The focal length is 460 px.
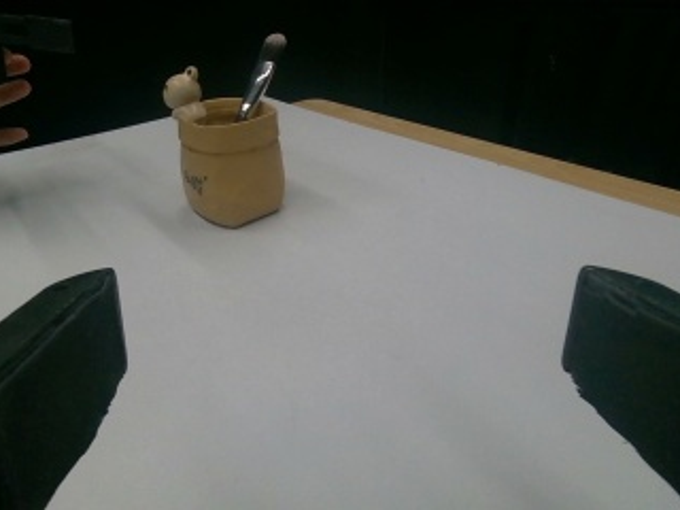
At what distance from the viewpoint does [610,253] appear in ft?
0.998

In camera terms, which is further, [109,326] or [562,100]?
[562,100]

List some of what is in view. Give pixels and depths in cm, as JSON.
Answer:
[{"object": "brush", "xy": [262, 71], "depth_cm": 33.8}, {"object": "pot", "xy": [232, 164], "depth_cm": 31.4}]

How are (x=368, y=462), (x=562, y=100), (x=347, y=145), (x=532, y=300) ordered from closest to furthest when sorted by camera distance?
(x=368, y=462), (x=532, y=300), (x=347, y=145), (x=562, y=100)

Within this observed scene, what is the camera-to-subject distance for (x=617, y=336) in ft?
0.257

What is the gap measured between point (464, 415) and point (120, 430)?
0.145 metres

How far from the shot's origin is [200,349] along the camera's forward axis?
0.229 meters

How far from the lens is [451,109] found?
150.7 centimetres

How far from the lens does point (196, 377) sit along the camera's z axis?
0.213 metres

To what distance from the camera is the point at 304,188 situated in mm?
398

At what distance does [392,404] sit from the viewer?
20.2cm

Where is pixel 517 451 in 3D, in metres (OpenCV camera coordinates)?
(0.068, 0.076, 0.183)

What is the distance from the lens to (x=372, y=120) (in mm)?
620

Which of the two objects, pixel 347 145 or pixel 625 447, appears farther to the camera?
pixel 347 145

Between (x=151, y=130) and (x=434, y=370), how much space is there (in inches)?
18.81

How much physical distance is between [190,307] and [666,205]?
383 mm

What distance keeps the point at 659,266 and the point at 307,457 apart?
0.244 meters

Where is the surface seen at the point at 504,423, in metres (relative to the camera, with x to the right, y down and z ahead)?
(0.067, 0.069, 0.194)
